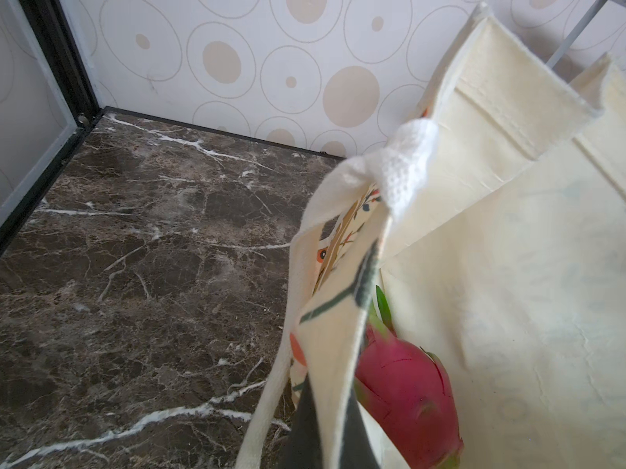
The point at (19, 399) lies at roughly 23 cm from the camera.
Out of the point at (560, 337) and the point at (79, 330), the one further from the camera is the point at (79, 330).
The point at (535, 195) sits 17 cm from the camera.
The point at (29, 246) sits 30 cm from the camera.
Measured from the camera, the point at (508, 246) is 20 cm away.
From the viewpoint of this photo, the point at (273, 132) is 52 cm away.
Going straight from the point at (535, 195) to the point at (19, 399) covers 43 cm.
